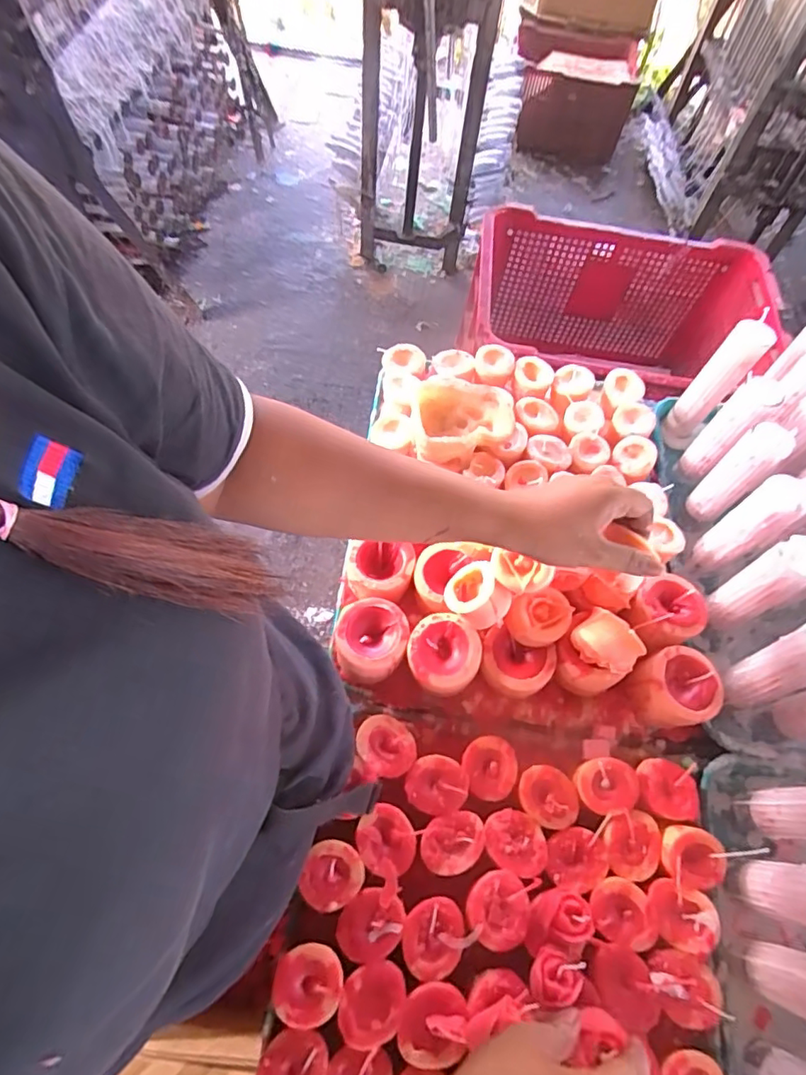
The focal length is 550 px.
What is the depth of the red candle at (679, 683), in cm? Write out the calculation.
Edge pixels: (623, 687), (723, 687)
Real size: about 9.5 cm
Size in pixels = 723 - 623 = 100 px
Depth = focal length * real size / size in pixels = 550 * 9.5 / 100 = 52.2 cm
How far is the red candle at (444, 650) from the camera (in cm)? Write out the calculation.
Edge pixels: (444, 613), (444, 696)
Real size: about 8.0 cm
Size in pixels = 696 - 613 = 83 px
Depth = focal length * real size / size in pixels = 550 * 8.0 / 83 = 53.0 cm
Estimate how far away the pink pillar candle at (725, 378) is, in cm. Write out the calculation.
Edge pixels: (767, 315), (662, 437)
Real size: about 19.2 cm
Size in pixels = sqrt((767 - 662)^2 + (437 - 315)^2) = 161 px
Depth = focal length * real size / size in pixels = 550 * 19.2 / 161 = 65.6 cm
